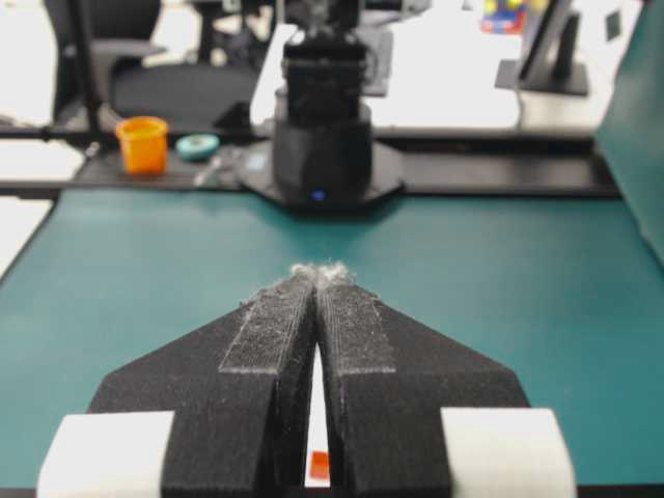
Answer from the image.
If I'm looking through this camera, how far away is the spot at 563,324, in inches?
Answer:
25.2 inches
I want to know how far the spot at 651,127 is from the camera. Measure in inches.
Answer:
30.1 inches
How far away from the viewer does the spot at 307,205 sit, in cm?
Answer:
79.1 centimeters
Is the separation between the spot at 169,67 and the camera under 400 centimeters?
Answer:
yes
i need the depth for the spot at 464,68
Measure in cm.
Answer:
135.1 centimeters
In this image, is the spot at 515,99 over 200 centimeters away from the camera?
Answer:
no
